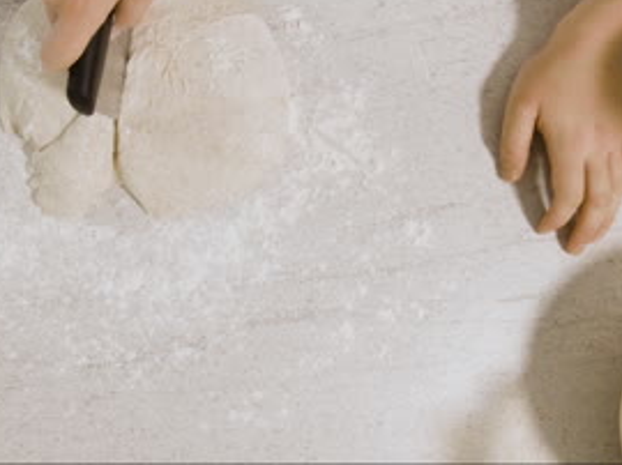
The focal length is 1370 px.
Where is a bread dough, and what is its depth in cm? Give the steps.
Pixel: (162, 104)
Edges: (24, 148), (282, 58)
Apparent span = √((282 - 24)² + (148 - 58)²) = 273 px
Physical span ≈ 22.5 cm
Distance = focal length · physical span / apparent span = 1370 · 22.5 / 273 = 112.9 cm
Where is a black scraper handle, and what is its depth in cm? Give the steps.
Pixel: (88, 70)
Edges: (77, 109), (109, 14)
Apparent span = √((109 - 77)² + (109 - 14)²) = 100 px
Physical span ≈ 7.1 cm
Distance = focal length · physical span / apparent span = 1370 · 7.1 / 100 = 97.3 cm
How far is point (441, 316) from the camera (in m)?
1.168
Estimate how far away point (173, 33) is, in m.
1.125
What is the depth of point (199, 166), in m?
1.136
